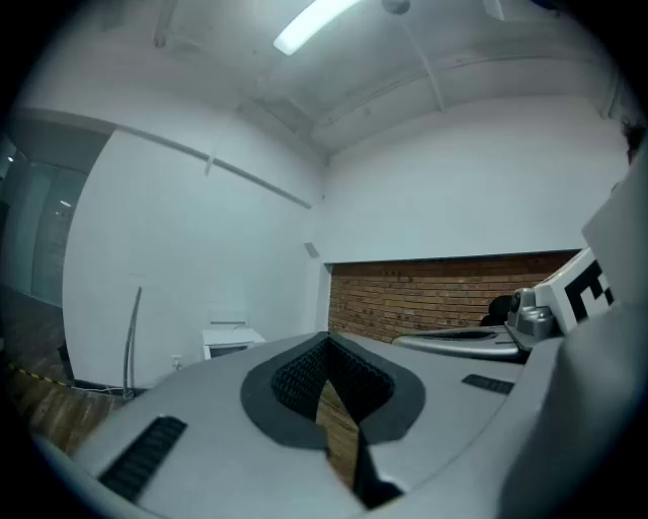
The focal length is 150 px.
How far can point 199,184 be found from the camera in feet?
3.261

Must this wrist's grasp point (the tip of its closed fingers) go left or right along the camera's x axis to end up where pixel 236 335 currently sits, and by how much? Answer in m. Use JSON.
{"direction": "left", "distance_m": 0.699}

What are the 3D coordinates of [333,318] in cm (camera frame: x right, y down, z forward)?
(9.8, 72.3, 176.1)

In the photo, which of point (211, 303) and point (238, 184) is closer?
point (211, 303)

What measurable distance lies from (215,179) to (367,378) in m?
1.611

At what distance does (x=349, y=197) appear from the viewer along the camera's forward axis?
5.642ft

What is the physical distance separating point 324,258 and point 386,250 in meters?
0.745

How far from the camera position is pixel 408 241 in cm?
120.6

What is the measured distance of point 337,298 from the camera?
70.19 inches

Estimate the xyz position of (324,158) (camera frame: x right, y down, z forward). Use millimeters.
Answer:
(-14, -1525, 2086)

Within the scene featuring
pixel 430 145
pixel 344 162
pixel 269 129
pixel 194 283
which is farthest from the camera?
pixel 344 162

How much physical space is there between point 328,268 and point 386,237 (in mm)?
819

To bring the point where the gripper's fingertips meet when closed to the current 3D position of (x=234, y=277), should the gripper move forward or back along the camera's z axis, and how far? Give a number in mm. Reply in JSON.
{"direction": "forward", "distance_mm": 1108}

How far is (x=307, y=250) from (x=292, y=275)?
365 millimetres

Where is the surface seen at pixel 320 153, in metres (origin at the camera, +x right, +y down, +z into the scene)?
(-0.075, -1.572, 2.021)

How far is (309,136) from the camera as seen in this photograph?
1781mm

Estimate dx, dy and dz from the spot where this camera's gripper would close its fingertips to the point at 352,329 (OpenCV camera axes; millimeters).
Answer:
(290, 723, 1450)

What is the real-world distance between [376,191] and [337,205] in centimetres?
51.2

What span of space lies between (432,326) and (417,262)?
578mm

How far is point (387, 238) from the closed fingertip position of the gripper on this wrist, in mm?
1368

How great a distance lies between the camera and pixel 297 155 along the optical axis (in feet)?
5.578

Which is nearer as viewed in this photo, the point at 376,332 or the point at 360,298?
the point at 376,332

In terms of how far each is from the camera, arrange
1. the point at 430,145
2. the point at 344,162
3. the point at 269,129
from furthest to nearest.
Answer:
1. the point at 344,162
2. the point at 269,129
3. the point at 430,145

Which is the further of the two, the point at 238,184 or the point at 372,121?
the point at 372,121

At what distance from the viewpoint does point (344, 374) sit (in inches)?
3.24

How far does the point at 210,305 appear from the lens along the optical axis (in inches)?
41.24

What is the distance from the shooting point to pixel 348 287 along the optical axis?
1.709 m
